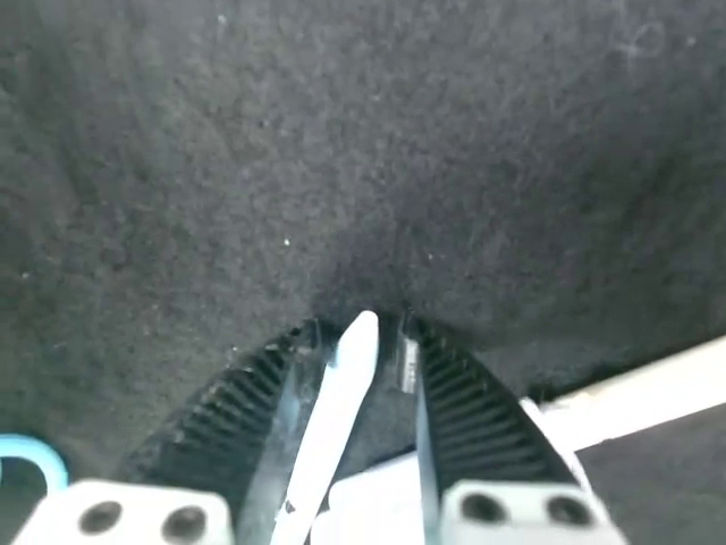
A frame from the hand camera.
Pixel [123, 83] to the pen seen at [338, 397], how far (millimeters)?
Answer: About 84 millimetres, straight-line.
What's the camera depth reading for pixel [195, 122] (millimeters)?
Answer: Close to 92 millimetres.
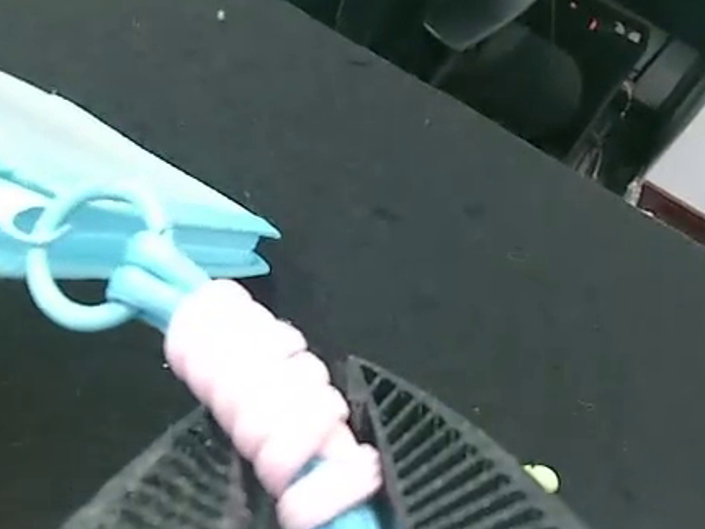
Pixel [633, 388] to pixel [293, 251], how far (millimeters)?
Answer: About 166 millimetres, straight-line.
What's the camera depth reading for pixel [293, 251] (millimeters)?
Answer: Close to 324 millimetres.
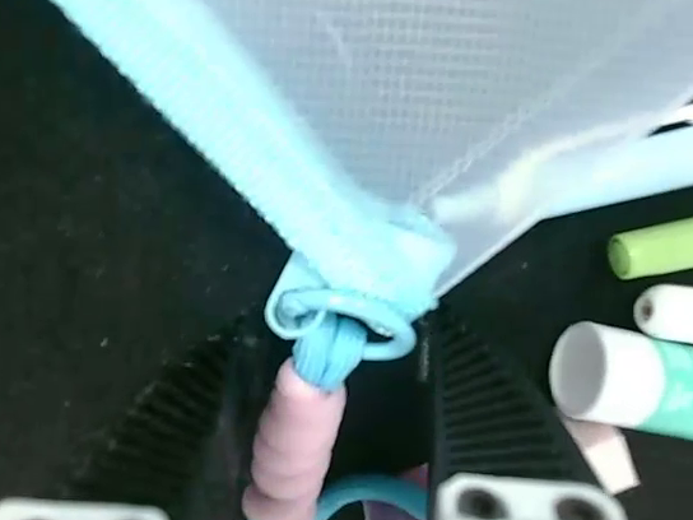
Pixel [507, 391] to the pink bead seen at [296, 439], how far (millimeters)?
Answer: About 40 millimetres, straight-line.
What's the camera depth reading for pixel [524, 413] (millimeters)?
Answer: Close to 96 millimetres.
